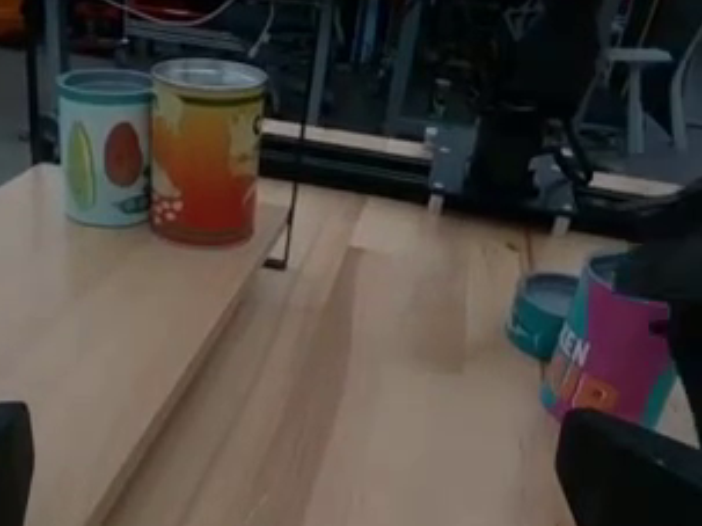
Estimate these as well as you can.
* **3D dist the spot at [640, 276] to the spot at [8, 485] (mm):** 236
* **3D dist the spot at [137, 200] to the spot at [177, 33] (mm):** 3186
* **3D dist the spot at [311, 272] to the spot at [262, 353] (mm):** 115
